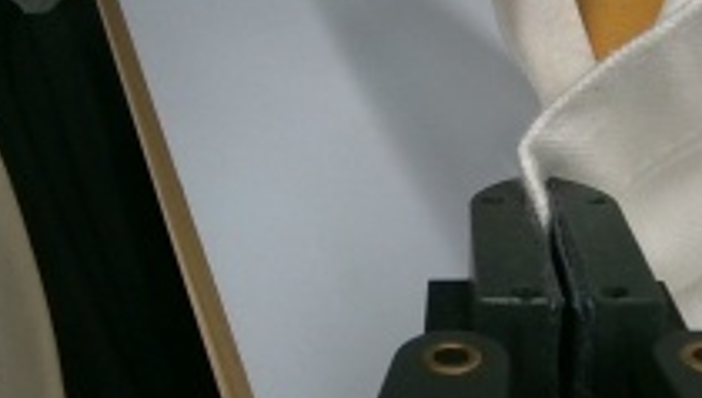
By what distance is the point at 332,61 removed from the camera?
7.45 inches

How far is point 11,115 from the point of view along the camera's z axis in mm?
284

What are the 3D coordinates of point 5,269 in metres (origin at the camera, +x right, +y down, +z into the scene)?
(-0.103, 0.021, 0.240)

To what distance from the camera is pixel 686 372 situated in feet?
0.22

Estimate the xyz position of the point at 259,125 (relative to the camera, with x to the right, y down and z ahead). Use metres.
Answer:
(-0.021, -0.018, 0.179)

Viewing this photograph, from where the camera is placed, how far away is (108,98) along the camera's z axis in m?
0.29

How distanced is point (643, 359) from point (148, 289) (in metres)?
0.20

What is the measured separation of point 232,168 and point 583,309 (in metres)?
0.11

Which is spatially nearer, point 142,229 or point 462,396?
point 462,396

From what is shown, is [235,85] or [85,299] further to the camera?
[85,299]

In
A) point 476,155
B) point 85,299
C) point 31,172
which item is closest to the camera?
point 476,155

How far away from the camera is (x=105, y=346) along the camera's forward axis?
0.23 meters

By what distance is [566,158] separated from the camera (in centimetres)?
11.7

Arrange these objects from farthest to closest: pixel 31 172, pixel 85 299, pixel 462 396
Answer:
1. pixel 31 172
2. pixel 85 299
3. pixel 462 396

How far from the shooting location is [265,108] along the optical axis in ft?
0.60

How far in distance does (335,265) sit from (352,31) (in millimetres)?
68

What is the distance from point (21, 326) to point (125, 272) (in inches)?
1.33

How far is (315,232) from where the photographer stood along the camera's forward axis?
164 millimetres

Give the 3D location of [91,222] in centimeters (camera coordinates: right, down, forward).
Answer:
(-8.5, 0.8, 26.2)

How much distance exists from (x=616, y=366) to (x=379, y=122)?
11.2 centimetres

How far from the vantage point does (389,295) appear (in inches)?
6.16

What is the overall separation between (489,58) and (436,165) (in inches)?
1.49

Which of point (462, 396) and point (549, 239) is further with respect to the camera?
point (549, 239)
